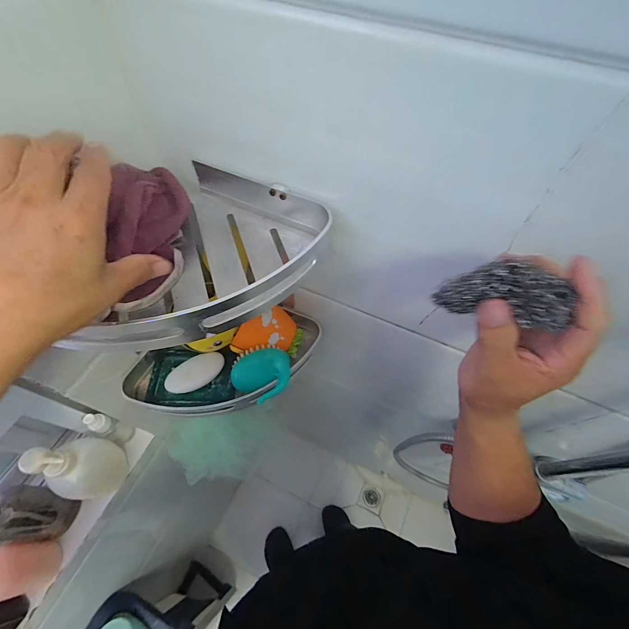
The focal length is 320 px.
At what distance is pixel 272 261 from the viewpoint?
0.327m

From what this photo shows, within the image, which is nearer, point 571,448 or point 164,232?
point 164,232

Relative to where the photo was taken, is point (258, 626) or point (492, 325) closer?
point (492, 325)

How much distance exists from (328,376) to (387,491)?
562 millimetres

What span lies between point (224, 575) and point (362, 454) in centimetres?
68.2

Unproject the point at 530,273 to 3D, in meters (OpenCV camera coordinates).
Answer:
(0.133, -0.025, 0.198)

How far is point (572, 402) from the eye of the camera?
40.3 cm

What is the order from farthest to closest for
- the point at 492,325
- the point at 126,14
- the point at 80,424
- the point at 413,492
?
the point at 413,492 > the point at 80,424 > the point at 126,14 > the point at 492,325

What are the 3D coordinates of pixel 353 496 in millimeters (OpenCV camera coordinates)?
(166, 765, 1348)

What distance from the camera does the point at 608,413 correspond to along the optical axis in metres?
0.385

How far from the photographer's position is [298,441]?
139.6 centimetres

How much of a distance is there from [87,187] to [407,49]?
0.245m

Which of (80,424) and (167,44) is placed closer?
(167,44)

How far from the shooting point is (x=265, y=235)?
0.342 metres

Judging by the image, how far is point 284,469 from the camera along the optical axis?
137.5 centimetres

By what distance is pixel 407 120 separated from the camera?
26.1 centimetres

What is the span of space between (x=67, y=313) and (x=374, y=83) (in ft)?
0.911

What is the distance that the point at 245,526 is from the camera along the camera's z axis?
1.270m

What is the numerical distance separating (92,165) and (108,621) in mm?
872

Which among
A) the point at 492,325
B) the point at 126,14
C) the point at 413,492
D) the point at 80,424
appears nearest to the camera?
the point at 492,325

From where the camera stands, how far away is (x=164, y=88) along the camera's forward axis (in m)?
0.304

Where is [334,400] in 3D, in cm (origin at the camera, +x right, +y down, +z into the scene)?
(8.5, 36.3, 135.3)

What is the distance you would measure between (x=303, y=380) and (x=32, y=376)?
109.7 centimetres
